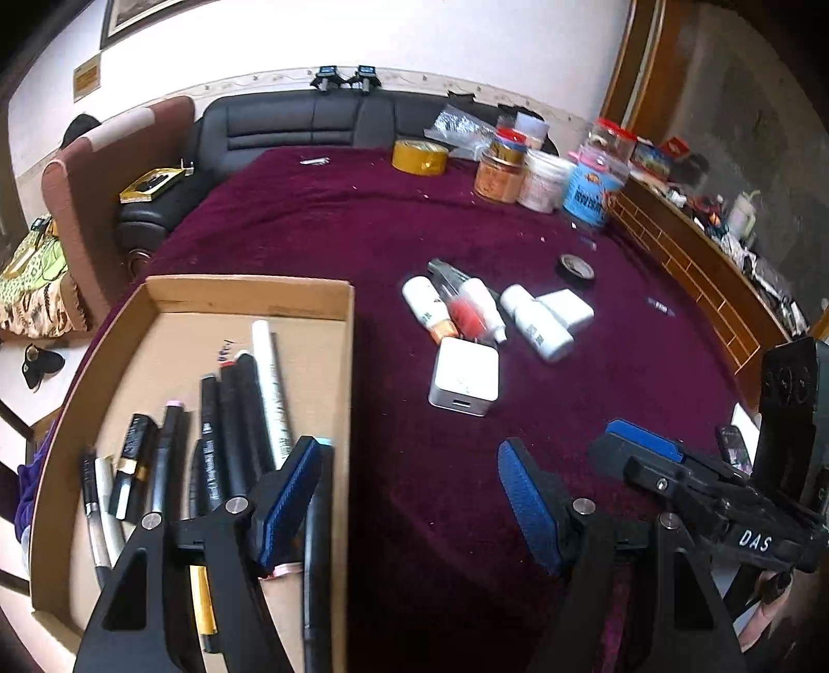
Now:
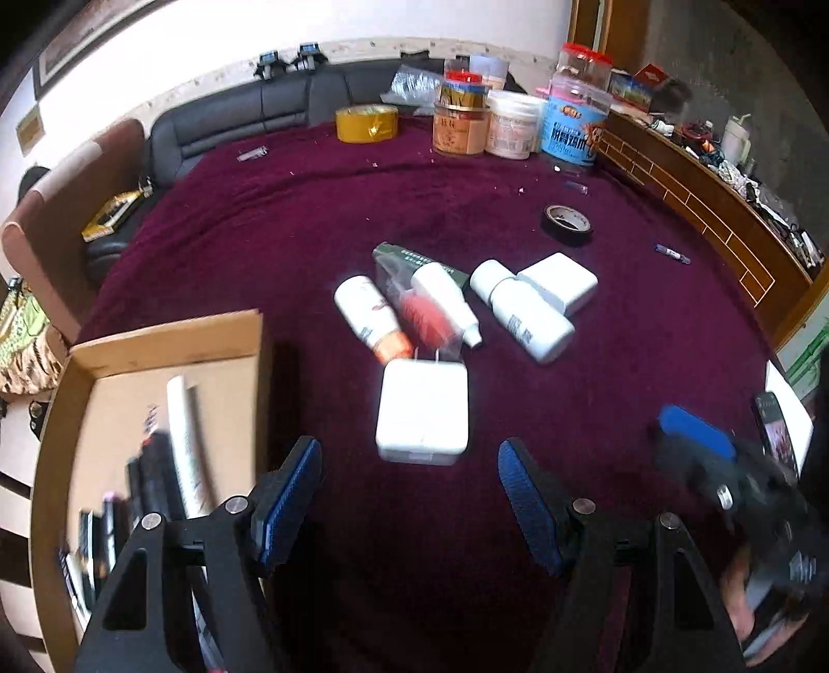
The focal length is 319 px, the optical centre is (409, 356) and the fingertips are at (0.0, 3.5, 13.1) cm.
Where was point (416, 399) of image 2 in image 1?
[463, 365]
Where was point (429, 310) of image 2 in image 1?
[471, 311]
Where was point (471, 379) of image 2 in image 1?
[501, 361]
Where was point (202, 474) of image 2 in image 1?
[282, 400]
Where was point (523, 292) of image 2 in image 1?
[539, 310]
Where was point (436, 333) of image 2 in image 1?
[475, 327]
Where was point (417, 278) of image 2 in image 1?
[464, 287]
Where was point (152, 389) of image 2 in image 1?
[228, 328]
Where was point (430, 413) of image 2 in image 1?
[474, 374]
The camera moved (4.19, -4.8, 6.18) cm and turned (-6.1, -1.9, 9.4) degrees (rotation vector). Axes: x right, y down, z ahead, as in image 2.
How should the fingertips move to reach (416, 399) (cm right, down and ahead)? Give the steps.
In image 1: (463, 365)
Lens distortion: small
Without the rotation = (463, 365) rotated by (6.1, 1.9, -9.4) degrees = (472, 321)
Disparity in y = 321 − 399 = -78 px
Pixels from centre = 321 − 356 = -35 px
Depth = (focal length × move down − pixels from centre × move ahead) / disparity = (319 × (-4.8) − (-35) × 6.18) / (-78) = (-1531.2 − (-216.3)) / (-78) = -1314.9 / (-78) = 16.9 cm
Right of the camera = (x − centre x) × depth / focal length = (416 − 409) × 16.9 / 319 = 0.4 cm
Down from the camera = (y − centre y) × depth / focal length = (399 − 356) × 16.9 / 319 = 2.3 cm
From the fingertips = (right, down, depth) − fingertips = (0.4, 2.3, 16.9) − (0.0, 3.5, 13.1) = (0.4, -1.2, 3.8) cm
Between the fingers? no
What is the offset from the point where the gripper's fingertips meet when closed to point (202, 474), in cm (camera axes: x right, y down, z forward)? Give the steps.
In image 1: (282, 400)
Lens distortion: too large to triangulate
Depth ≈ 14.7 cm
Right of the camera ≈ -12.0 cm
Down from the camera ≈ 6.9 cm
From the fingertips = (right, down, depth) − fingertips = (-12.0, 6.9, 14.7) − (0.0, 3.5, 13.1) = (-12.0, 3.4, 1.6) cm
Between the fingers? no
